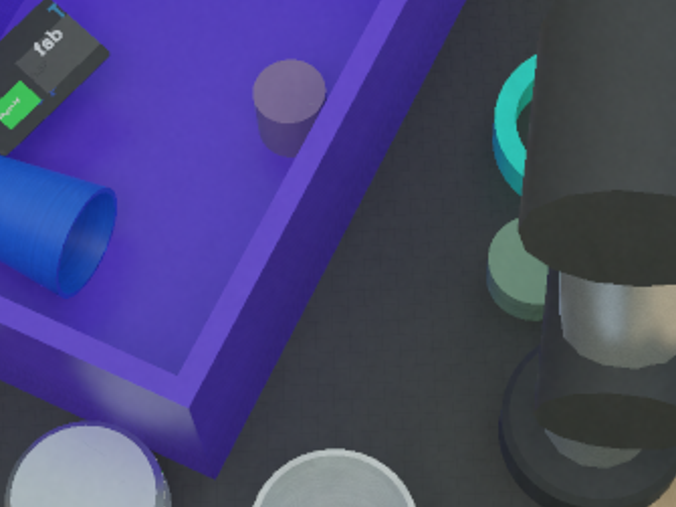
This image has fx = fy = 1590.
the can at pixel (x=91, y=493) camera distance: 82.0 centimetres.
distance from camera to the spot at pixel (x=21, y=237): 85.6 centimetres.
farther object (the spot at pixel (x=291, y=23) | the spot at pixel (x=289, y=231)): The spot at pixel (x=291, y=23).
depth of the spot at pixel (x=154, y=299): 89.9 centimetres.
